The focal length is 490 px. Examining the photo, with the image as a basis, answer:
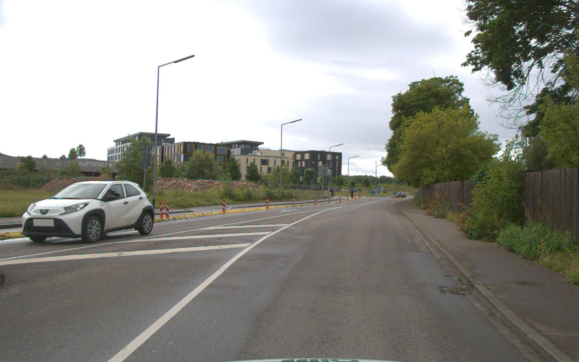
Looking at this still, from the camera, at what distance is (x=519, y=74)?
28333 mm

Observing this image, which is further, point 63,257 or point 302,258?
point 302,258

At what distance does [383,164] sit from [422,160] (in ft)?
40.5

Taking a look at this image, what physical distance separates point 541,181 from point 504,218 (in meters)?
2.10

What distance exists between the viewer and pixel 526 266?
9.71 metres

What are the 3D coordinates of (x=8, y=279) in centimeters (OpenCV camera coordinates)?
(-410, 138, 698)

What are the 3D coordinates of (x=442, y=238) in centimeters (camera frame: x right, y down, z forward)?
(464, 178, 1520)

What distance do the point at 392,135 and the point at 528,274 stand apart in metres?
44.0

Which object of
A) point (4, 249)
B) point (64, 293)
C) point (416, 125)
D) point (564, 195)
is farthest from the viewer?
point (416, 125)

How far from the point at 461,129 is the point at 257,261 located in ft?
121

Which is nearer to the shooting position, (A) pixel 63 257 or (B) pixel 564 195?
(A) pixel 63 257

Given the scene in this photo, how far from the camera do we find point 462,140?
39727 mm

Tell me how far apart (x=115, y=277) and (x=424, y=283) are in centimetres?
513

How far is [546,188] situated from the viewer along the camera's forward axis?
41.5 feet

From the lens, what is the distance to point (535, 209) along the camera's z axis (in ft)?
44.1

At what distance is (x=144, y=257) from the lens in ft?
31.9

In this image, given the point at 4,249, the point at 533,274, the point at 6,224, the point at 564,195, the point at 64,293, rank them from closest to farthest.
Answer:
the point at 64,293, the point at 533,274, the point at 4,249, the point at 564,195, the point at 6,224

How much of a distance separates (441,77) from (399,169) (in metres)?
26.3

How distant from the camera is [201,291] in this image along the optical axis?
6.78 m

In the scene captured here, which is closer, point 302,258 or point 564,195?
point 302,258

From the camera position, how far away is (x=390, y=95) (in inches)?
1987

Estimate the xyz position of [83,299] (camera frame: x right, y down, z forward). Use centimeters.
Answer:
(-262, 143, 604)

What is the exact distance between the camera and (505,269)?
937 cm
